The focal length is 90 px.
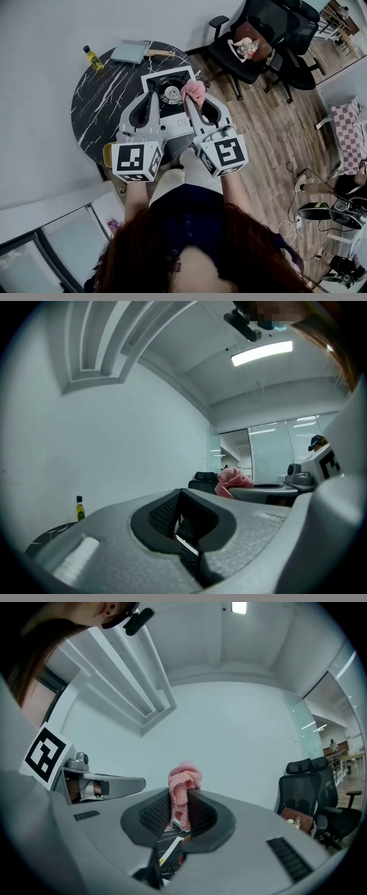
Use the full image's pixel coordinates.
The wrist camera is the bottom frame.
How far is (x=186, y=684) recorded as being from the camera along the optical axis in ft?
4.372

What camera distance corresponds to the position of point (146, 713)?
1308 mm

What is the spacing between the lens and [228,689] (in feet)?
3.713

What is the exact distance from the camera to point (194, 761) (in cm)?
96.5

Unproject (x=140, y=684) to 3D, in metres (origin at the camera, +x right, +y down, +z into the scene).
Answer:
(-0.480, -0.707, 0.810)

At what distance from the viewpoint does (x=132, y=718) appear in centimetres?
106.2

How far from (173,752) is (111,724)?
766 mm

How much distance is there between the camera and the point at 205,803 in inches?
2.50

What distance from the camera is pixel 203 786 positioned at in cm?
87.6

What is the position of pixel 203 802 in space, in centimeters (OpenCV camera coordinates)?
(1.8, 4.9, 6.6)

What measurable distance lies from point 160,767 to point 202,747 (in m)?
0.553

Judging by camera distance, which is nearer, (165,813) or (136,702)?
(165,813)

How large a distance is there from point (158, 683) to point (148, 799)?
6.437 feet

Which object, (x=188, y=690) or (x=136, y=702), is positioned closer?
(x=136, y=702)

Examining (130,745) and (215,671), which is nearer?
(130,745)

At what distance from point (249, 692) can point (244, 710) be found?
44.2cm

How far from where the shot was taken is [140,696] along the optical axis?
3.343 feet

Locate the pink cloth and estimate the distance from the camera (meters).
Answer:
(184, 783), 0.092 meters
